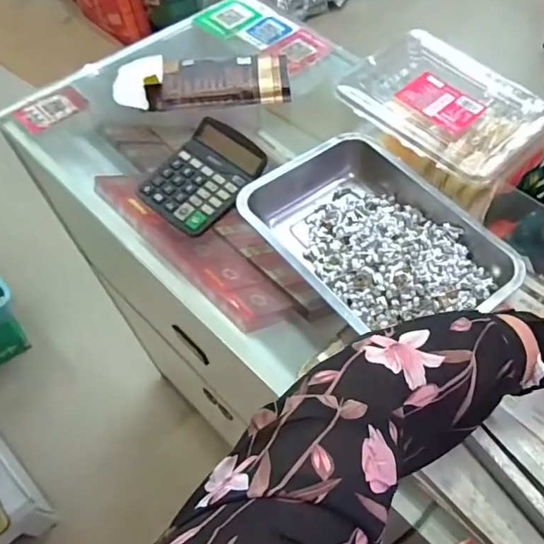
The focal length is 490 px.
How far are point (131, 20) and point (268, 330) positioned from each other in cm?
222.7

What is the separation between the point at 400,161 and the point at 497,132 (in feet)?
0.407

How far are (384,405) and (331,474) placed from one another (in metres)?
0.059

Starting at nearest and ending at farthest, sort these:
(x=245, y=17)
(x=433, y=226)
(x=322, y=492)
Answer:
(x=322, y=492) < (x=433, y=226) < (x=245, y=17)

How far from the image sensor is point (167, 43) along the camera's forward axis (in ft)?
2.963

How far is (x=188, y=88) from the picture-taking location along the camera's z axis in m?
0.778

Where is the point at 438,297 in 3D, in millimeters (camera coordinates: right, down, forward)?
(185, 29, 520)

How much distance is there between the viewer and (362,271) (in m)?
0.560

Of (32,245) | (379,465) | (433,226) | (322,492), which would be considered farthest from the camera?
(32,245)

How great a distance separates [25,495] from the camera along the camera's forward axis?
121.8 centimetres

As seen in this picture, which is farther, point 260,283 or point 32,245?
point 32,245

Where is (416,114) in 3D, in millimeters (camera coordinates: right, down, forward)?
(187, -193, 634)

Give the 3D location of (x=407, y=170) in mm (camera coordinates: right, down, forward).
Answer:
(174, -124, 626)

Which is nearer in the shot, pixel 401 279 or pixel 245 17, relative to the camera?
pixel 401 279

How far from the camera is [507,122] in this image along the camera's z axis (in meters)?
0.619

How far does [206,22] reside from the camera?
3.080ft

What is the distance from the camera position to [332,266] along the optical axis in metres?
0.592

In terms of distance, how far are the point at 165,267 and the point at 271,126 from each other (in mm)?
637

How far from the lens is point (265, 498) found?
19.2 cm

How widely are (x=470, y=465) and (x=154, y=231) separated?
0.509 meters

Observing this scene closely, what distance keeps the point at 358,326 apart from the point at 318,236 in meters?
0.162

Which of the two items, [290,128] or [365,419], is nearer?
[365,419]

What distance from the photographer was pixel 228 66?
0.801m
